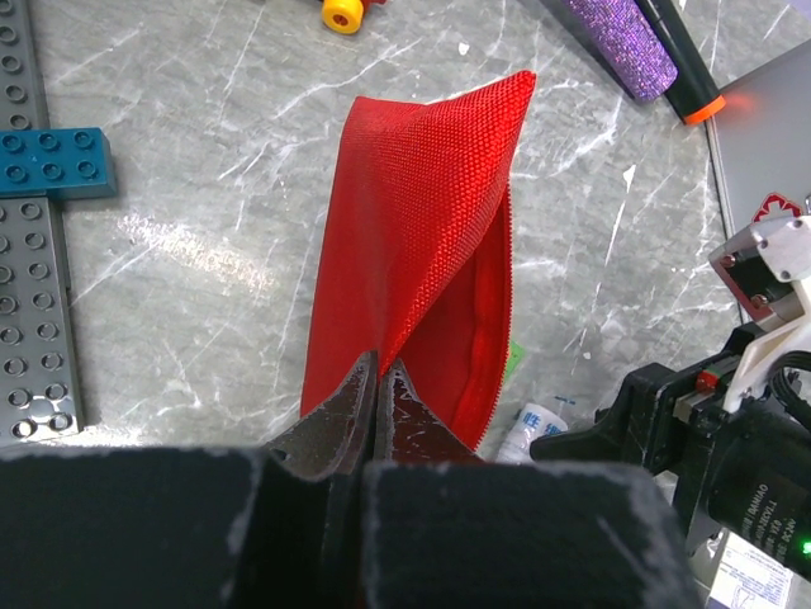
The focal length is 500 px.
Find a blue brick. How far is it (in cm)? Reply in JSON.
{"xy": [57, 164], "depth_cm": 25.3}
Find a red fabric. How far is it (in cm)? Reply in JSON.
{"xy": [415, 279], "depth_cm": 12.8}
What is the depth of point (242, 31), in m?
0.33
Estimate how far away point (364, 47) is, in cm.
35.4
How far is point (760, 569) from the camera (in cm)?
38.9
